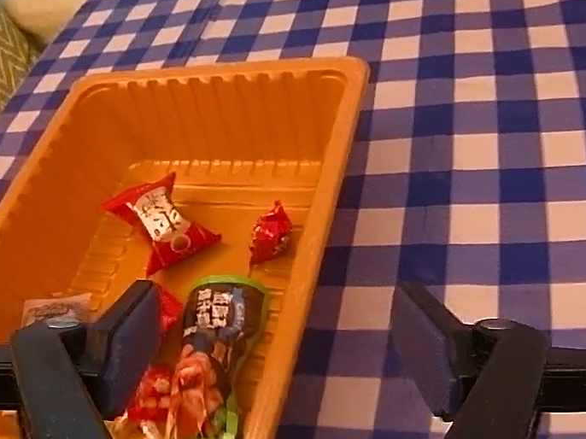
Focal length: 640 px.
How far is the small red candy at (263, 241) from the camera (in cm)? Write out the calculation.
Actual size ≈ 3.1 cm
Endpoints: (250, 255), (288, 217)
Size in pixels = √((288 − 250)² + (255 − 217)²) = 54 px
Distance = focal length × actual size / size in pixels = 640 × 3.1 / 54 = 36.7 cm
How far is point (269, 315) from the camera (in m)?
0.345
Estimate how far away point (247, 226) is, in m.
0.396
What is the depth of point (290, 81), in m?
0.394
